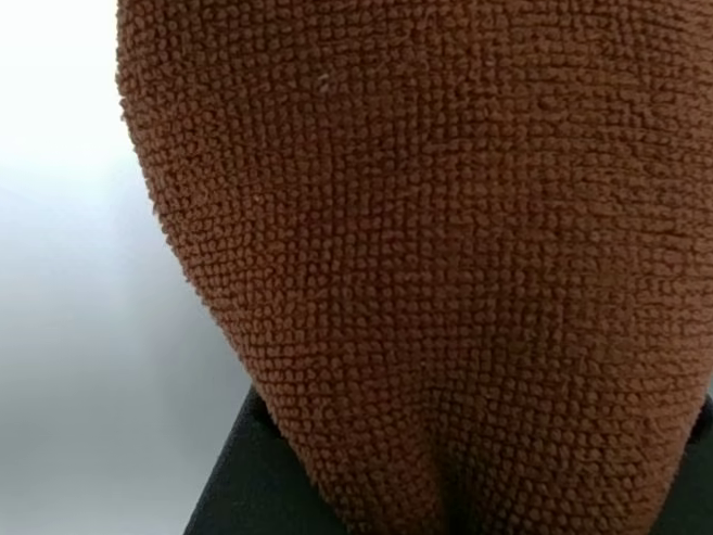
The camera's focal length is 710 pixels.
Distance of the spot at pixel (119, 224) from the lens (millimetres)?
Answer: 186 mm.
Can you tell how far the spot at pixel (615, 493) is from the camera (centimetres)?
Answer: Around 6.5 cm.
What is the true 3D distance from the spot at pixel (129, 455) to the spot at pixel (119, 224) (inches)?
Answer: Approximately 2.3 in.
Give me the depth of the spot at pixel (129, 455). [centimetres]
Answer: I'd say 18.3 cm.
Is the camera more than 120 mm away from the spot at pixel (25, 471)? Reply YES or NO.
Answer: YES.
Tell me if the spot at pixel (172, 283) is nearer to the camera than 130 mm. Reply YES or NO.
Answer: NO.
